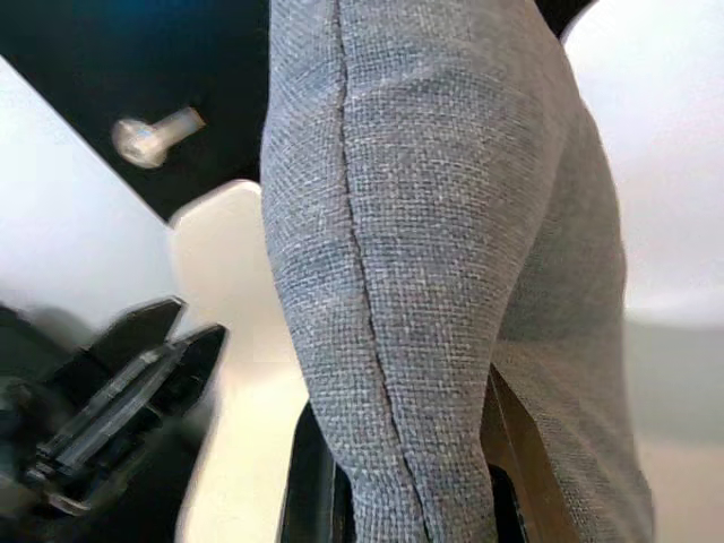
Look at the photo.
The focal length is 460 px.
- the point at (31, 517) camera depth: 170 mm.
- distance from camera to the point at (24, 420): 173 mm.
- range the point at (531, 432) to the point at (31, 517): 190 mm.
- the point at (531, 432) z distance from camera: 72 mm.
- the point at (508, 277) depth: 74 mm.
